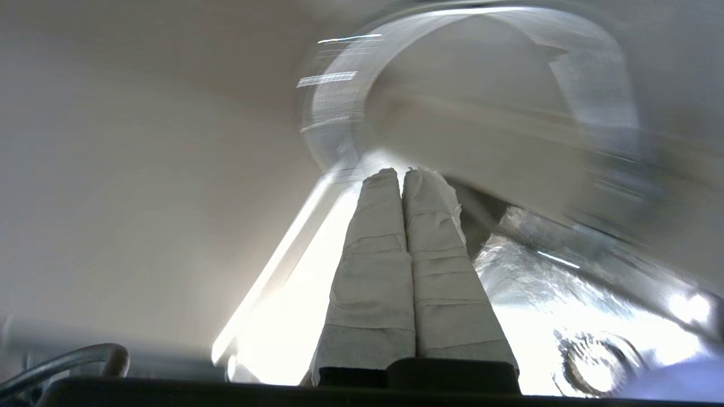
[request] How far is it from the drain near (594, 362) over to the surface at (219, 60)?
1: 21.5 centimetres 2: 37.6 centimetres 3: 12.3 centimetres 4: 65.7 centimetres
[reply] 4
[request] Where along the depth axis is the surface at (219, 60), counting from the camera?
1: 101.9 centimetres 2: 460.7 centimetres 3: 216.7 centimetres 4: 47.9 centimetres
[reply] 4
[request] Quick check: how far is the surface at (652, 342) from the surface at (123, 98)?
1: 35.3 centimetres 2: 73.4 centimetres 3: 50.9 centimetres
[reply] 2
